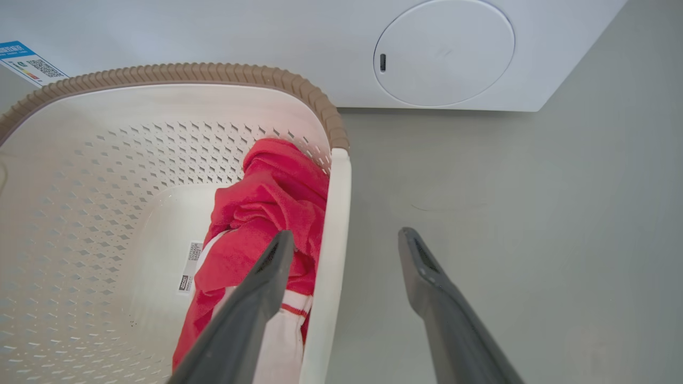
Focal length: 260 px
please estimate depth for the washer at pixel (214,32)
Use a full sentence. The washer at pixel (214,32) lies at roughly 0.202 m from the camera.
Need depth of the spot at (319,61) from the camera. Use a full sentence. Judging by eye, the spot at (319,61) is 0.220 m from the camera.
Compare the depth of the spot at (155,312) and the spot at (529,85); which is closer to the camera? Use a full sentence. Of the spot at (155,312) and the spot at (529,85), nearest the camera position is the spot at (529,85).
Can you tell how far the spot at (338,218) is from the camera? Use a full sentence. The spot at (338,218) appears at a camera distance of 0.101 m.
Roughly how far is the spot at (529,85) from the washer at pixel (214,32) in the actual scene? Use a full sentence. Measured point to point, the spot at (529,85) and the washer at pixel (214,32) are 0.267 m apart.
How far does the spot at (219,166) lie from the point of view of this shot? Use a full sentence. The spot at (219,166) has a depth from the camera of 0.263 m.
i need the depth for the spot at (525,295)
Use a full sentence. The spot at (525,295) sits 0.214 m from the camera.
